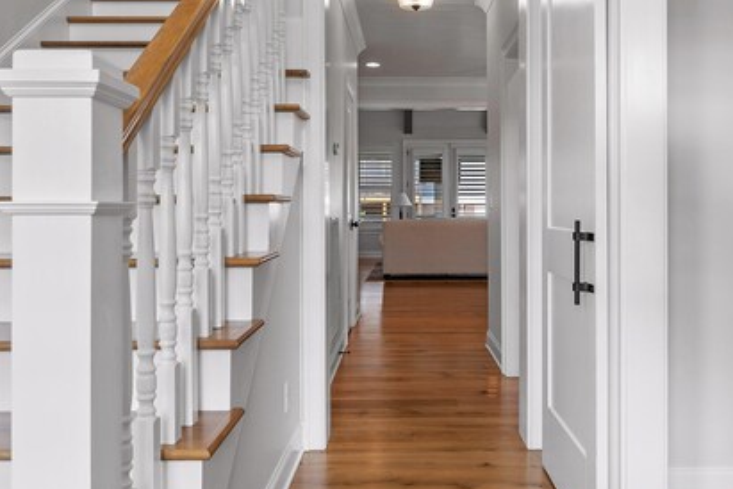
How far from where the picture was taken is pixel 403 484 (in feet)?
8.42

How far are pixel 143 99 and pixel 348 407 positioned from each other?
2.56 metres

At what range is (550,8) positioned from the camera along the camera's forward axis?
255 cm

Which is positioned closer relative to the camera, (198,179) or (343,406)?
(198,179)

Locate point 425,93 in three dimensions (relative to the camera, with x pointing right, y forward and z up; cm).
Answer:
(90, 1036, 230)

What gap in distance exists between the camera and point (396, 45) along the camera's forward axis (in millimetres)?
7974

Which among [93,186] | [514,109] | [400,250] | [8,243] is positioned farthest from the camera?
[400,250]

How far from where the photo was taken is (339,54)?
494cm

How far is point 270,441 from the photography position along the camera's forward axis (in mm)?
2343

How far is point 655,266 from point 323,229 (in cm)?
148

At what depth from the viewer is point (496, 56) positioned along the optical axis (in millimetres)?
4788

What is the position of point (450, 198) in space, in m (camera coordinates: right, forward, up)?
(1.57, 12.68, 0.85)

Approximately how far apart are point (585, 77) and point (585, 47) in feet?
0.30

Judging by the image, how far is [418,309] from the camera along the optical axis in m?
6.69

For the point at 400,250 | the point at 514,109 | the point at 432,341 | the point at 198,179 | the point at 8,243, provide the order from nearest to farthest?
1. the point at 198,179
2. the point at 8,243
3. the point at 514,109
4. the point at 432,341
5. the point at 400,250

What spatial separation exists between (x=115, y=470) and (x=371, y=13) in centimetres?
595

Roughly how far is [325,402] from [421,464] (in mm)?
500

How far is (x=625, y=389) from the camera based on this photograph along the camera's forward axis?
1896 mm

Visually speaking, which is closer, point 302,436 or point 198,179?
point 198,179

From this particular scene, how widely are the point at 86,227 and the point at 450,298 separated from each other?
21.4ft

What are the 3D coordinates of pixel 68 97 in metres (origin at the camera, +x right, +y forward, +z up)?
(-0.44, 1.03, 0.22)

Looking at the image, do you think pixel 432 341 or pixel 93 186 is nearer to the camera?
pixel 93 186

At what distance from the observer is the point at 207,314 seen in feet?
5.62
